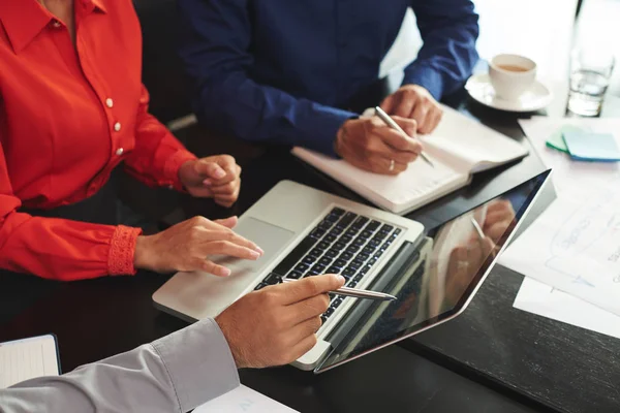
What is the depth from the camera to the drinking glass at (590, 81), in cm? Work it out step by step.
Edges: (594, 48), (587, 116)
Physical size across the view ~ 14.5 cm
Size in pixels = sqrt((594 - 587)**2 + (116 - 48)**2) = 68 px
Focal length ~ 670 px
Distance = focal length * physical size / size in pixels = 670 * 14.5 / 68 = 142.9 cm
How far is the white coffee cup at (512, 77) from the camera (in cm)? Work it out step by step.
Edges: (488, 74), (536, 74)
Physical size across the view ~ 10.1 cm
Size in pixels = 536 - 488 = 48 px
Distance = focal length * physical size / size in pixels = 670 * 10.1 / 48 = 141.0 cm
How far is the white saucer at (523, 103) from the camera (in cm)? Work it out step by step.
Edges: (464, 87), (551, 99)
Physical size across the view ~ 18.7 cm
Size in pixels = sqrt((551 - 464)**2 + (99 - 87)**2) = 88 px
Distance = focal length * physical size / size in pixels = 670 * 18.7 / 88 = 142.4 cm
